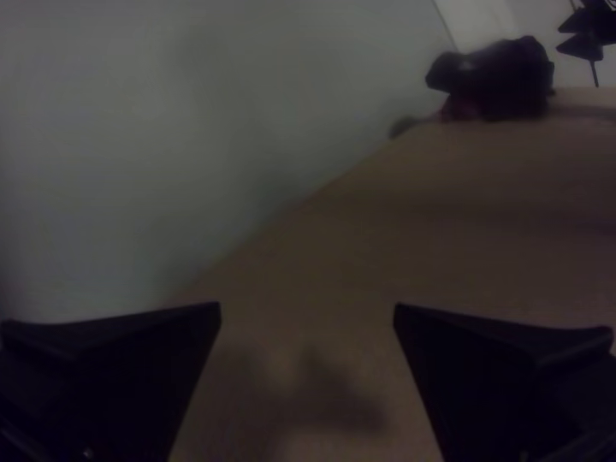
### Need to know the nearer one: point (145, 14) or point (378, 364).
Point (378, 364).

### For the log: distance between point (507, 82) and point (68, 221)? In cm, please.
98.5 cm.

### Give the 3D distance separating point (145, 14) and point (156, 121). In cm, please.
28.4 cm.

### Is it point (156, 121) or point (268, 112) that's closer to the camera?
Point (156, 121).

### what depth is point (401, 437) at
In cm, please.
13.3 cm.

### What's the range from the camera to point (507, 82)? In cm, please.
44.4 cm.

